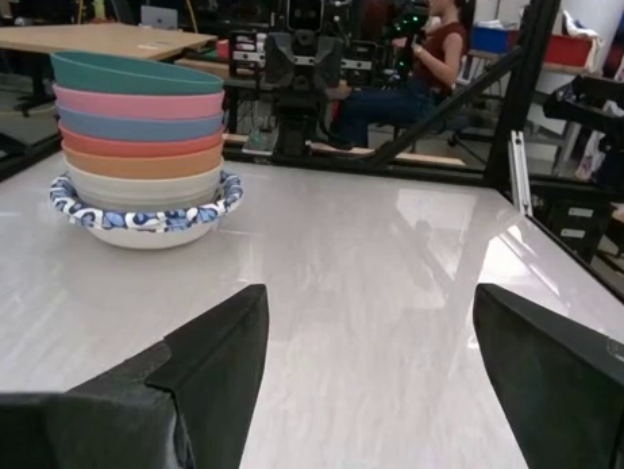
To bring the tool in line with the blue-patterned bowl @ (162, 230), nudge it left.
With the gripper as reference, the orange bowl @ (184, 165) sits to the left.
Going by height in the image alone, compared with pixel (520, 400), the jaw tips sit higher.
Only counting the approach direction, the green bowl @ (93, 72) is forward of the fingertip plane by 29.6 centimeters.
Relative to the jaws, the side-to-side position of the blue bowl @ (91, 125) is 22.6 centimeters left.
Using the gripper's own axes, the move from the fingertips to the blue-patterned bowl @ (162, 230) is 17.6 centimeters left, 9.0 centimeters down and 30.3 centimeters forward.
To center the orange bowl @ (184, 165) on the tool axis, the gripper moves 15.4 centimeters left and 3.0 centimeters down.
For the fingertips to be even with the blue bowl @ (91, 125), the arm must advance 30.0 centimeters.
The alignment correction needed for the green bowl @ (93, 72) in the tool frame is 21.4 centimeters left and 5.6 centimeters up.
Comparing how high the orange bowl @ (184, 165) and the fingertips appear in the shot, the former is higher.
